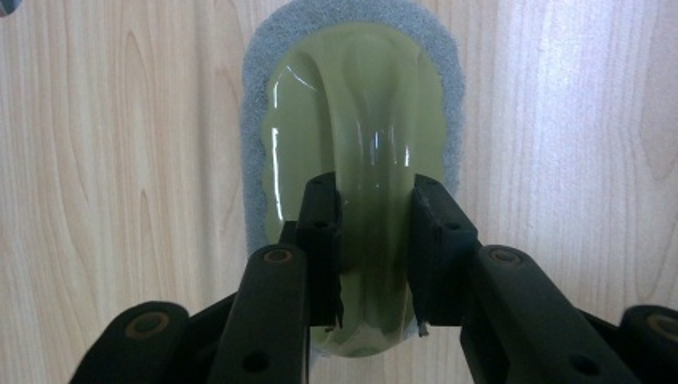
1. Depth difference? the point at (152,20) vs. the point at (378,191). Measure in mm. Just the number.
111
2. How far would I have to move to get from the point at (131,157) to the point at (378,191) in a straight line, in mm? Just the number.
194
3. Tell me how far it is between the point at (571,100) and the point at (152,20). Measure in mm. Just the number.
232
4. What's the depth of the point at (368,196) in this frame, in mm? Just the number.
94
5. Taking 45 millimetres as the threshold, is the point at (303,277) beyond it from the camera?
yep
6. Say whether the point at (571,100) is located less than 300 millimetres from the camera that shot this.
yep
7. How far would I have to move to get from the point at (368,196) to the point at (621,68) in a straight line, in mm? Just the number.
146
8. Which is nearer to the camera, would you say: the point at (131,157) or the point at (621,68)?
point at (621,68)
